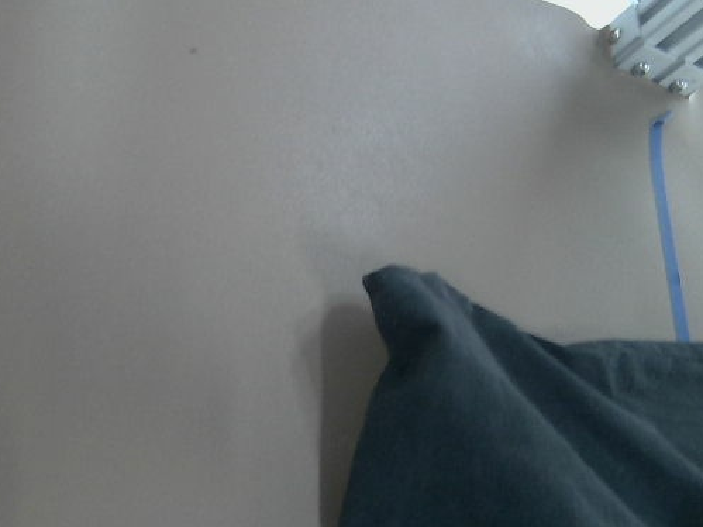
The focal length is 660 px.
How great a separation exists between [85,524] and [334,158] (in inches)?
7.15

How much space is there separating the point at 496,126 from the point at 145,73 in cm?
18.2

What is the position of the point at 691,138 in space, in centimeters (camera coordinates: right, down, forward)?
(21.7, -8.0, 43.1)

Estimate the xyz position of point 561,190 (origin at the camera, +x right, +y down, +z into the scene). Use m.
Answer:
(0.113, -0.039, 0.360)

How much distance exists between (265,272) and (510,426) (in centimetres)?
11.4

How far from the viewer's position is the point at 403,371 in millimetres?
259

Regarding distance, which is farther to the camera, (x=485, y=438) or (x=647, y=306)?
(x=647, y=306)

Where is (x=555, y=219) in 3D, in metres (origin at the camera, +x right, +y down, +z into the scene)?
(0.107, -0.023, 0.351)

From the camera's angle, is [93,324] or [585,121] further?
[585,121]

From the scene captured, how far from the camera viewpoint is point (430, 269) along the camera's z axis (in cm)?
30.2

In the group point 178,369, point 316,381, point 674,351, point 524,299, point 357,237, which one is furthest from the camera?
point 674,351

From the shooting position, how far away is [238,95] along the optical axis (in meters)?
0.291

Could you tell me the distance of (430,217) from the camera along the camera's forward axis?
314mm

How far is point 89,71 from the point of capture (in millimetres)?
263

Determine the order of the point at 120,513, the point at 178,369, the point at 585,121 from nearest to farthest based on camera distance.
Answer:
the point at 120,513 < the point at 178,369 < the point at 585,121

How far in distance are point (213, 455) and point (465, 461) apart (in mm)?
92

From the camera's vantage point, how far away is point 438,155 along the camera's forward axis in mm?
330

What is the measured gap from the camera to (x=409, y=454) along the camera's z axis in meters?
0.235

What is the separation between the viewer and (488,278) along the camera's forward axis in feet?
1.036

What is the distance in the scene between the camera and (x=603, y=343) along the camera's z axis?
1.081ft

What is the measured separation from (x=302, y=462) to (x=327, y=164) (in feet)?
0.435

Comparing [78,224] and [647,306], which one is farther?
[647,306]

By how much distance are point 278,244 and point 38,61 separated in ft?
0.384
